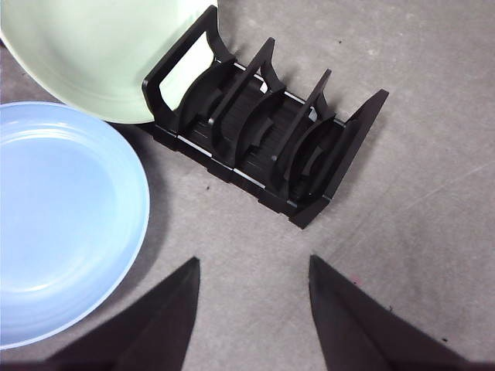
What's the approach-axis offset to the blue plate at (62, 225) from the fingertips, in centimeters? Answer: 15.7 cm
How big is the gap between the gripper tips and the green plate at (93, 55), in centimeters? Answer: 25.4 cm
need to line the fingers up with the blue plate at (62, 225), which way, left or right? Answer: left
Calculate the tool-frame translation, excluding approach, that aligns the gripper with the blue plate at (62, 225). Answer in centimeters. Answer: left: 16.1 cm, down: 6.6 cm
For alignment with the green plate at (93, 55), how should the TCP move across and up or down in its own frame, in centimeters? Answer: left: 13.3 cm, up: 6.7 cm
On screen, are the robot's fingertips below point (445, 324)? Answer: no
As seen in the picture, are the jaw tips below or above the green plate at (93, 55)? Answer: below
